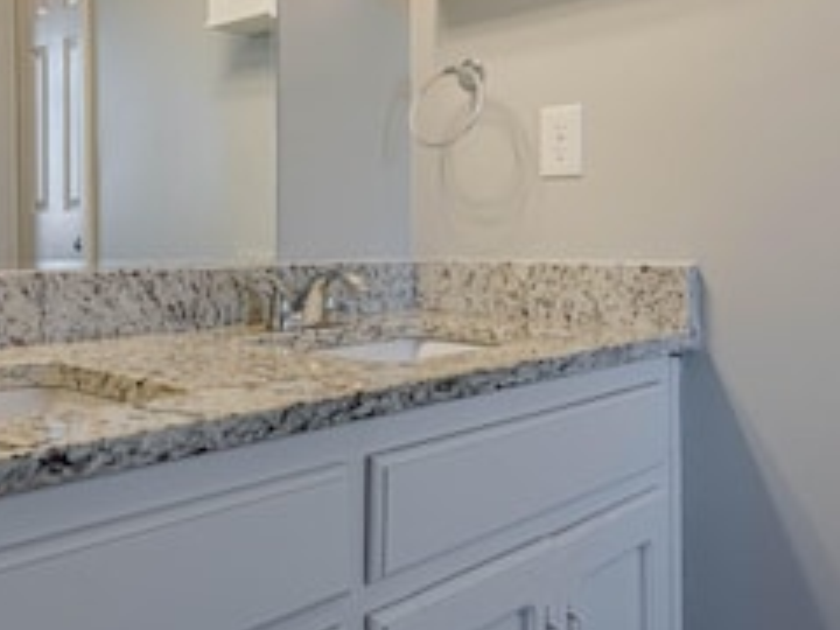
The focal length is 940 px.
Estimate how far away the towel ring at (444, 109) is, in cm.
176.4
